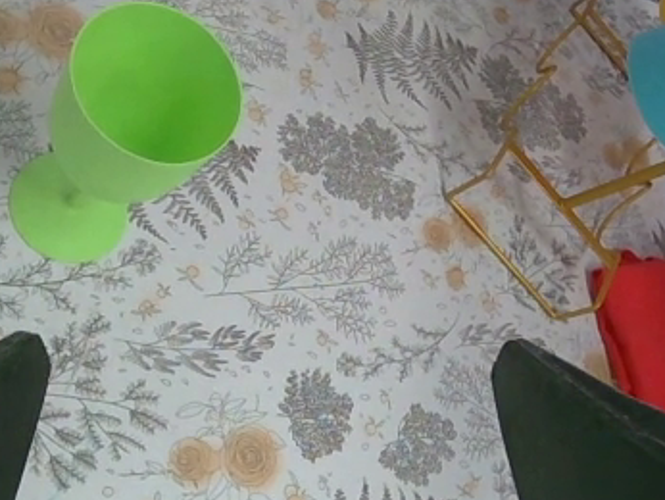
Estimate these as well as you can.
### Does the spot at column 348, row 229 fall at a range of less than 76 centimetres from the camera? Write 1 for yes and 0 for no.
1

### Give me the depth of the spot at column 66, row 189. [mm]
Looks like 464 millimetres.

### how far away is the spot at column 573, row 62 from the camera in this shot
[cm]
Around 81.7 centimetres.

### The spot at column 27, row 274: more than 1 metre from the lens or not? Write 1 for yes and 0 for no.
0

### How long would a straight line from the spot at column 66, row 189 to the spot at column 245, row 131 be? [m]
Around 0.148 metres.

